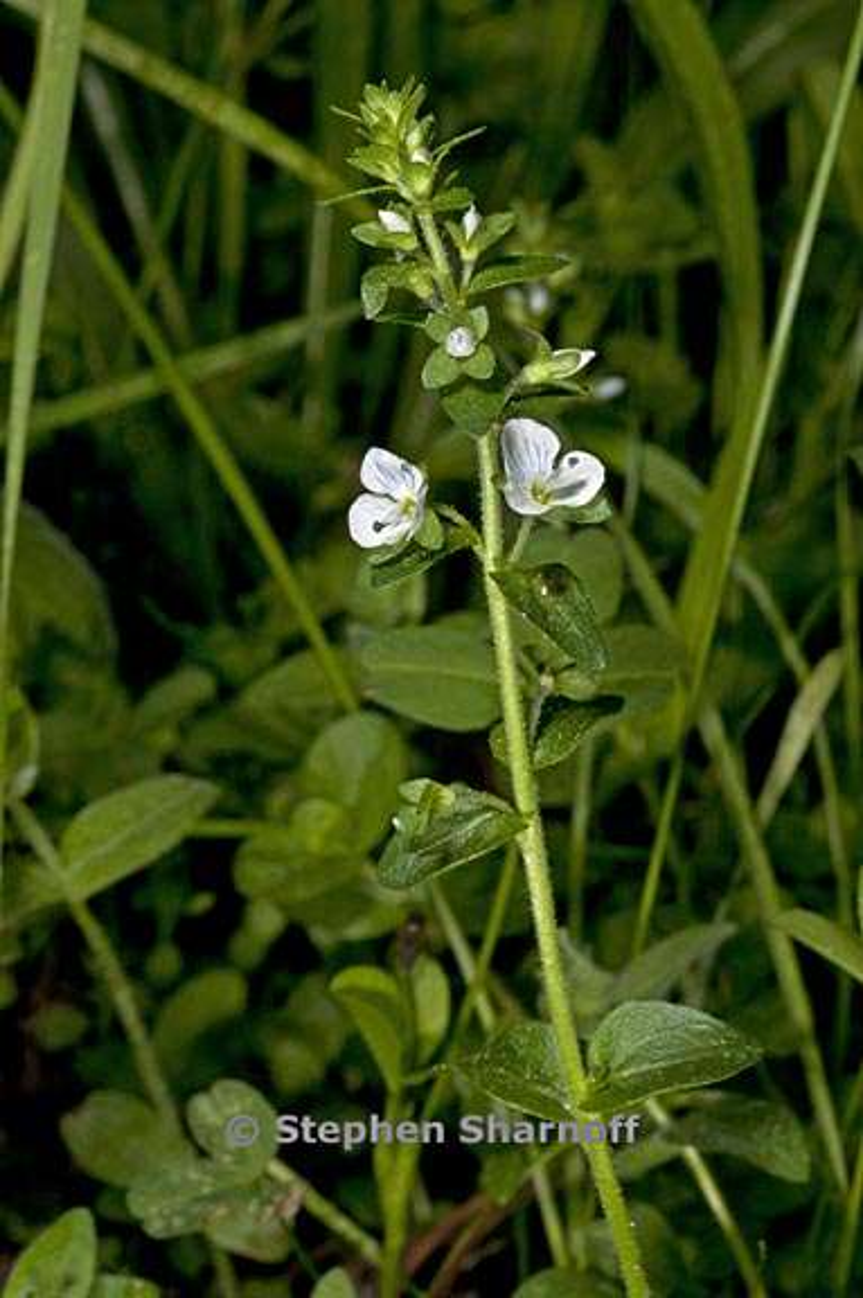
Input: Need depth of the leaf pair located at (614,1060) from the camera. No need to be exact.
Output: 24 cm
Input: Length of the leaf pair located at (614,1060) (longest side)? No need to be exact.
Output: 2 cm
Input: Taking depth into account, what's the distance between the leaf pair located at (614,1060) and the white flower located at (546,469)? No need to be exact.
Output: 4 cm
